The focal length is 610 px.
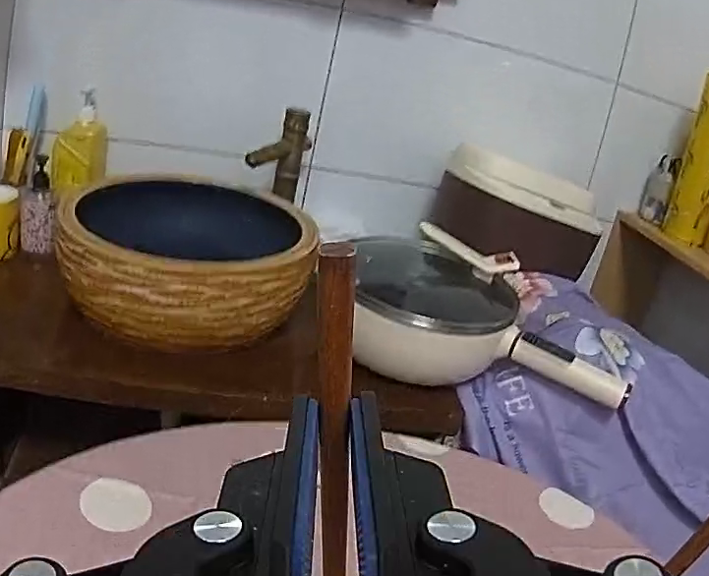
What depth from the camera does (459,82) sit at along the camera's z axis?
3.566 ft

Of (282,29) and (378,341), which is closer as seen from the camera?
(378,341)

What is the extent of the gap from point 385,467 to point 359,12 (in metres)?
1.04

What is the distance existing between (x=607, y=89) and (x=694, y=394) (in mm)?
662

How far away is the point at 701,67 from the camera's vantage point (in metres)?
1.15

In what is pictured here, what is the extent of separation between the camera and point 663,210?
1.19 metres

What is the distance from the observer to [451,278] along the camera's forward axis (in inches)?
34.72

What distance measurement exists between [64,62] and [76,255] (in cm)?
46.0

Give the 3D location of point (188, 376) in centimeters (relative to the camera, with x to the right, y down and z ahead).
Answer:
(-20.9, 11.4, 73.8)

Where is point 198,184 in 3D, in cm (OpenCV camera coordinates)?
(-26.5, -17.5, 99.0)

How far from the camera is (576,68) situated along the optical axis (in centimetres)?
111.2

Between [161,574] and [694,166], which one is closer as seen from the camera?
[161,574]

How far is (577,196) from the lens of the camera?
101.9 centimetres

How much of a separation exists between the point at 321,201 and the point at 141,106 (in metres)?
0.38

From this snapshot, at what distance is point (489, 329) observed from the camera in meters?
0.78

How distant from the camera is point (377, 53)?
1039mm

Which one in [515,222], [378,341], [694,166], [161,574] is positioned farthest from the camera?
[694,166]

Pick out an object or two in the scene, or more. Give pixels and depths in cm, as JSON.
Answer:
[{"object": "dark brown chopstick", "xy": [336, 480], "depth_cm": 12.7}, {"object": "pink dotted table", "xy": [103, 509], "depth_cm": 51.2}, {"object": "lidded pan", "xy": [433, 317], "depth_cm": 76.9}, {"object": "woven basin", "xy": [187, 268], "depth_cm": 69.1}]
